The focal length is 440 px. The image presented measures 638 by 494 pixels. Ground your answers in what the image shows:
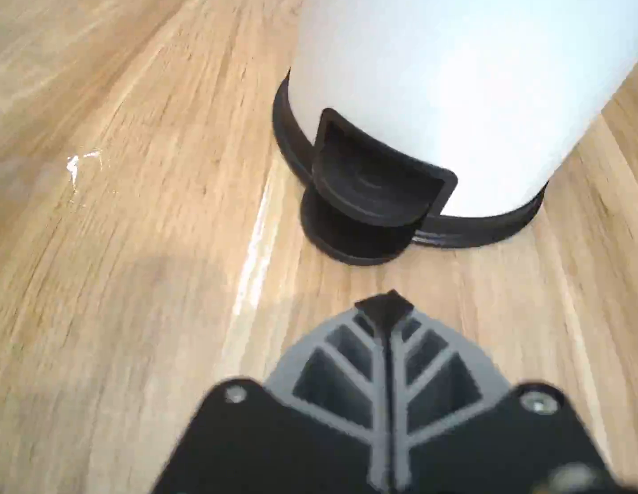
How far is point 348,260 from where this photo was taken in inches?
8.06

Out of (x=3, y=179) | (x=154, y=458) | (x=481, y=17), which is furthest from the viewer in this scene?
(x=3, y=179)

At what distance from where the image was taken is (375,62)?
16.4 centimetres

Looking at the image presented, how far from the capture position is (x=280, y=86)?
267 millimetres

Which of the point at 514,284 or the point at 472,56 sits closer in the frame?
the point at 472,56

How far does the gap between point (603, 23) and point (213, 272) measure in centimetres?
18.3

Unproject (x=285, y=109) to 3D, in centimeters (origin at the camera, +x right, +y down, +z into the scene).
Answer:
(-2.1, -7.8, 24.4)

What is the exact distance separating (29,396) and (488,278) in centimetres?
20.3

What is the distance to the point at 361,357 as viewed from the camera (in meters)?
0.087

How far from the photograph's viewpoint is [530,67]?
0.140 metres

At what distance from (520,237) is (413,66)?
13.3 cm

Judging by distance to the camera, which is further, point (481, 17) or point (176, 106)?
point (176, 106)

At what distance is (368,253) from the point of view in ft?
0.664

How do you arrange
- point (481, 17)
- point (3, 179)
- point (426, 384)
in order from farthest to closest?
point (3, 179), point (481, 17), point (426, 384)

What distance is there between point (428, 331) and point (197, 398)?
0.345ft

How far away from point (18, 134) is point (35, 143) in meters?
0.013

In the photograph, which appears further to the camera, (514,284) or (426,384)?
(514,284)

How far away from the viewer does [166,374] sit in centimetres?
16.7

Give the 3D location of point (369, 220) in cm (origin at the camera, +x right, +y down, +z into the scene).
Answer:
(2.0, -1.1, 18.1)

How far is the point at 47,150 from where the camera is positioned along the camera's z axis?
215 millimetres

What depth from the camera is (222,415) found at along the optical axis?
69mm

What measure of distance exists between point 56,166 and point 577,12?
235 millimetres

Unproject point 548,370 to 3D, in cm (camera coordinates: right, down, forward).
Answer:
(10.5, 6.0, 19.2)
